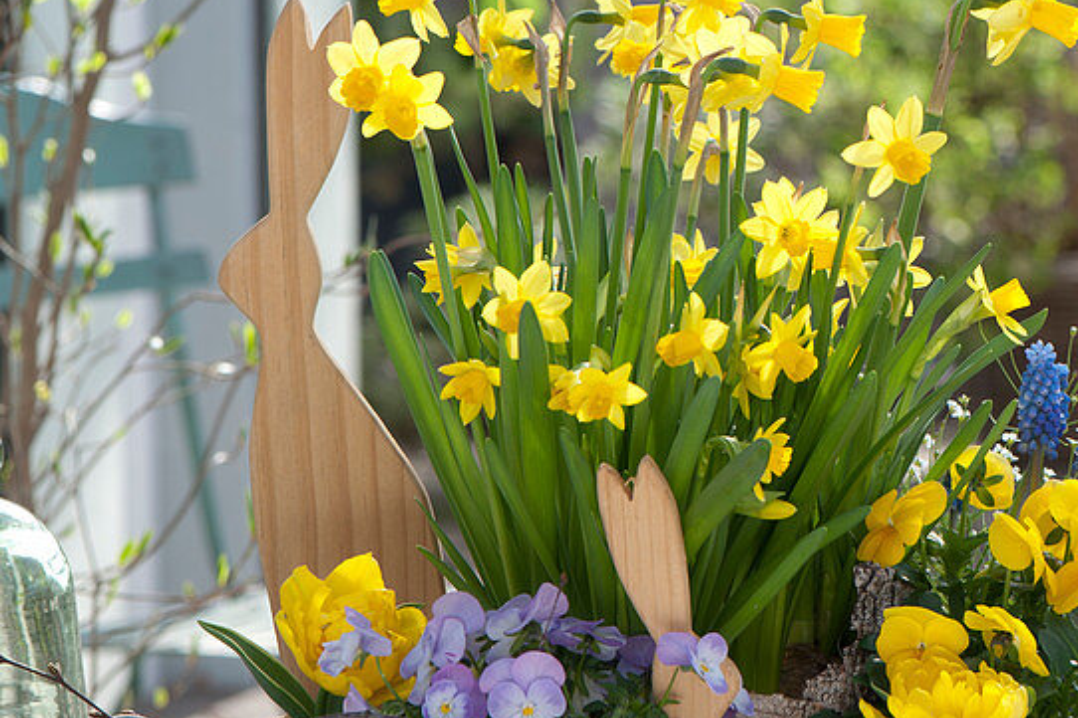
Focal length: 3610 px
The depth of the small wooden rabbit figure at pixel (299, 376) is 60.5 inches.
